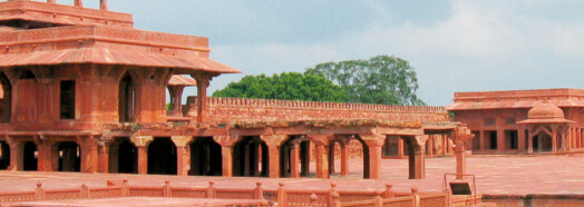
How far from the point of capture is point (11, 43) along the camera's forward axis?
3631cm

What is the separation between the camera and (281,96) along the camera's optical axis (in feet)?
260

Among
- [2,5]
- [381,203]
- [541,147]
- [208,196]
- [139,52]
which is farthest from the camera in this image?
[541,147]

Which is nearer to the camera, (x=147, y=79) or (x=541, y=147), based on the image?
(x=147, y=79)

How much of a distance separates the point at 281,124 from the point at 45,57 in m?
8.38

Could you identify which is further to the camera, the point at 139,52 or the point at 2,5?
the point at 2,5

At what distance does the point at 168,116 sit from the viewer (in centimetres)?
4523

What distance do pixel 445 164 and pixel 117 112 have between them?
14392 mm

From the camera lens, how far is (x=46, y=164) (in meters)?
34.7

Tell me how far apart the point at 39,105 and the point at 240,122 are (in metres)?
7.36

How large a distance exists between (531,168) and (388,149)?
20382 millimetres

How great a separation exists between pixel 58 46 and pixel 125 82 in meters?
2.66

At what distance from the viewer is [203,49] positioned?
37520mm

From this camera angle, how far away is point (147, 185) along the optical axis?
2433 centimetres

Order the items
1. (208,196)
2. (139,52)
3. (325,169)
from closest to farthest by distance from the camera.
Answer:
(208,196) < (325,169) < (139,52)

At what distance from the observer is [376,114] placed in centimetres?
5950

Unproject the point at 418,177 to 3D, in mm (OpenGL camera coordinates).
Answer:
(3259, -1913, -28758)

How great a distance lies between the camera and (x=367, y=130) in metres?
27.7

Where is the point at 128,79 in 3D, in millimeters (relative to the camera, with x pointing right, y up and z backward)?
(-5226, 774, -36321)

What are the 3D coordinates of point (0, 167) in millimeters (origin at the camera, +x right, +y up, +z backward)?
(-9969, -2187, -39192)

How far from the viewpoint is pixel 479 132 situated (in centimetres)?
6025

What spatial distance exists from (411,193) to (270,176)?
13290 mm

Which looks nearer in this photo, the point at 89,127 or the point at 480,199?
the point at 480,199
